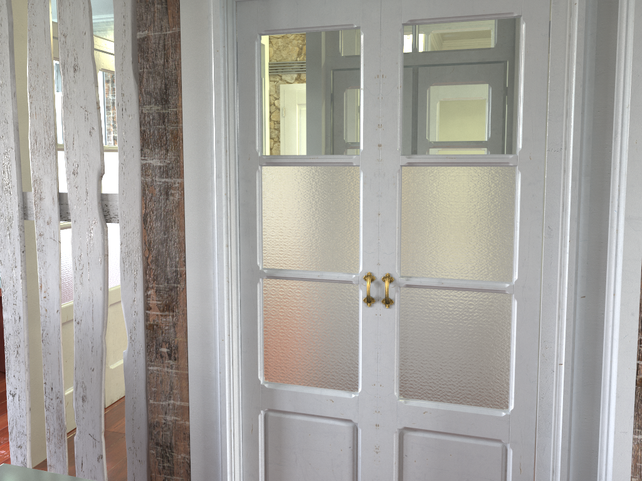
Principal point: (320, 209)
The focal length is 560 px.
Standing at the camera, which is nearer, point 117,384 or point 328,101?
point 328,101

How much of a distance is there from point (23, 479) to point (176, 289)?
0.82 meters

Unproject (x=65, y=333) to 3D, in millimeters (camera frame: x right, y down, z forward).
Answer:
(-1426, 693, 3098)

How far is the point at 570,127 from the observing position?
5.38 ft

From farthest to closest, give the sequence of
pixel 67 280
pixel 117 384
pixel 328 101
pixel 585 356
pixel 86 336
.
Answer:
1. pixel 117 384
2. pixel 67 280
3. pixel 86 336
4. pixel 328 101
5. pixel 585 356

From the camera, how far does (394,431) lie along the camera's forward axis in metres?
1.93

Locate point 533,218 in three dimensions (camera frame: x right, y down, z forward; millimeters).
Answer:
(669, 28, 1745)

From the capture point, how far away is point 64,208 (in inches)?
89.3

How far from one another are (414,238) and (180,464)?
4.14 ft

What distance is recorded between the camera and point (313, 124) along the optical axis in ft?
6.36

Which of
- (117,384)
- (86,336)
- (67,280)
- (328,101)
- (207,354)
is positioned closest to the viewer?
(328,101)

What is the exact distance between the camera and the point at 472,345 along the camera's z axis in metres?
1.85

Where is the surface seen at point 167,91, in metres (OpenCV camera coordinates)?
(-0.56, -0.43, 2.02)

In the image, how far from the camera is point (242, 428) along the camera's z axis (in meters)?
2.10

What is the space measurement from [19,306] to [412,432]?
1.69 m

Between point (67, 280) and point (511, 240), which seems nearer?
point (511, 240)

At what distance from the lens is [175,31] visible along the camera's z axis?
78.4 inches

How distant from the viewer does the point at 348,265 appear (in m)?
1.95

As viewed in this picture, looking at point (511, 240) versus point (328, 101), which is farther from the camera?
point (328, 101)

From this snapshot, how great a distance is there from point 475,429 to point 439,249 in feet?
2.01

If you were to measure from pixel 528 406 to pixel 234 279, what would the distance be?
108 cm

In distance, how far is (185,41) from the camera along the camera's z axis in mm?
1982

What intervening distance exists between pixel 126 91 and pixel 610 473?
2.06 m
